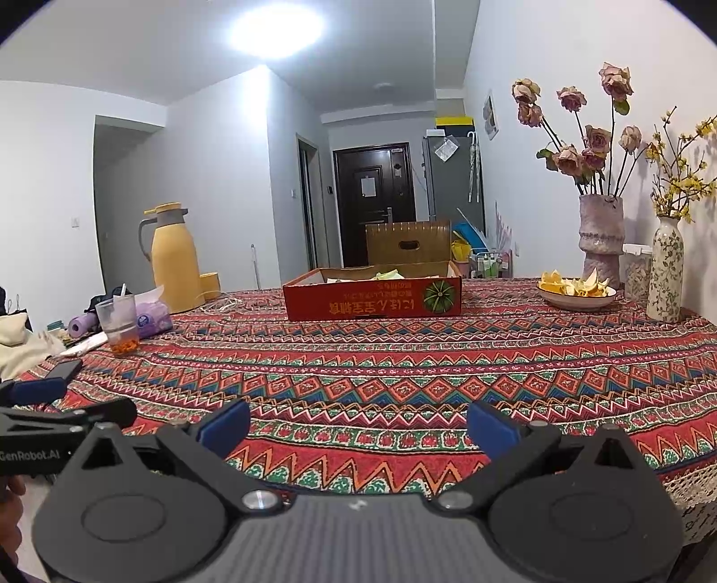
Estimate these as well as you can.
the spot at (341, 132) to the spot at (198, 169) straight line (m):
2.56
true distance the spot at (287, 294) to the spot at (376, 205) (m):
4.61
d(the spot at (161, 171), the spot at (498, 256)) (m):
3.56
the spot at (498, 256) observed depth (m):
2.19
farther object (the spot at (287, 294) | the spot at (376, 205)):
spot at (376, 205)
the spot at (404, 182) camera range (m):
4.69
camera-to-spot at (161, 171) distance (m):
3.02
